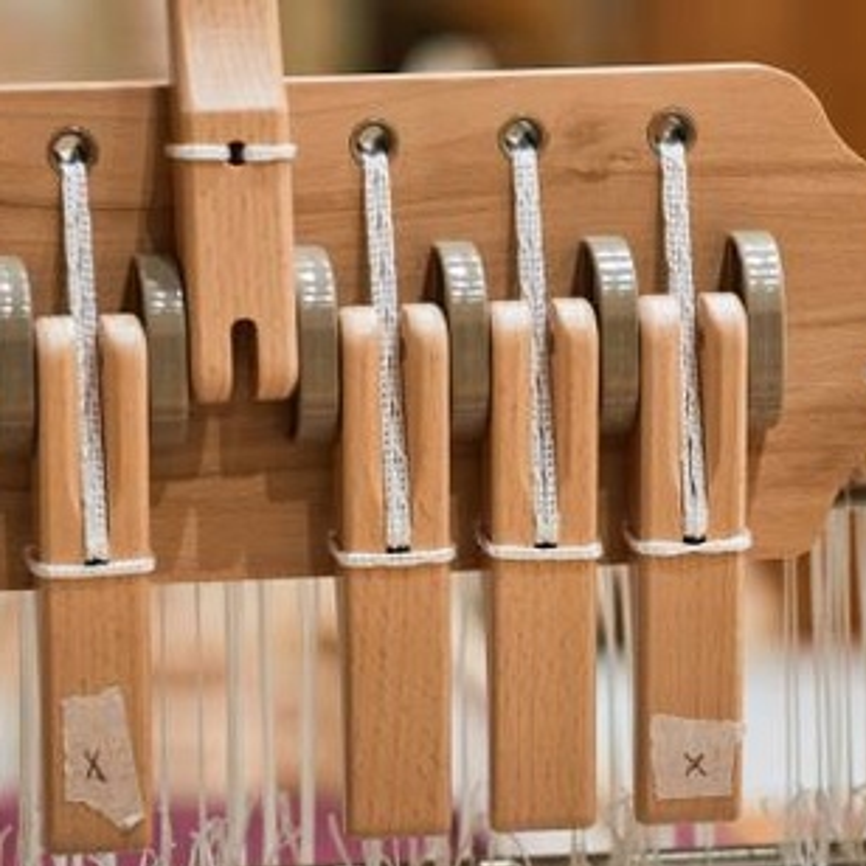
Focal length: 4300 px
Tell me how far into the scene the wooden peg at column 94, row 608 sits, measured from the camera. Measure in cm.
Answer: About 87.6 centimetres.
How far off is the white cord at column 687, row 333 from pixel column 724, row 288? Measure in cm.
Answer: About 1.7 centimetres.
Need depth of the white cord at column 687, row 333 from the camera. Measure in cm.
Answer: About 89.1 centimetres.
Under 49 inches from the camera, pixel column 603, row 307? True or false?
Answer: True.
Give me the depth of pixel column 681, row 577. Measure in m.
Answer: About 0.899 metres.
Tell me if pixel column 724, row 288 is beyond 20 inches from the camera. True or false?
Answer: True.
